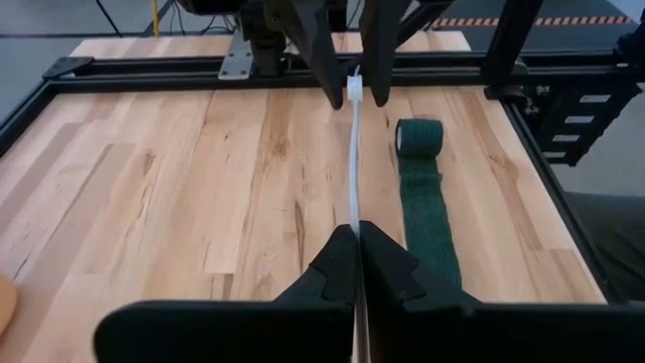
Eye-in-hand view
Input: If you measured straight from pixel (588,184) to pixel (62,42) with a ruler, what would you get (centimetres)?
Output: 351.2 centimetres
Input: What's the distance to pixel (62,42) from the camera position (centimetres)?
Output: 243.7 centimetres
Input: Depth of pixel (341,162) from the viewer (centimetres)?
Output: 43.0 centimetres
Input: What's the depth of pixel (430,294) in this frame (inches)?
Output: 2.4 inches
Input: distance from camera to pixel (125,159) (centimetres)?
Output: 44.0 centimetres
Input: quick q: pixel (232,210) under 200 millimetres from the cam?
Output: Nope
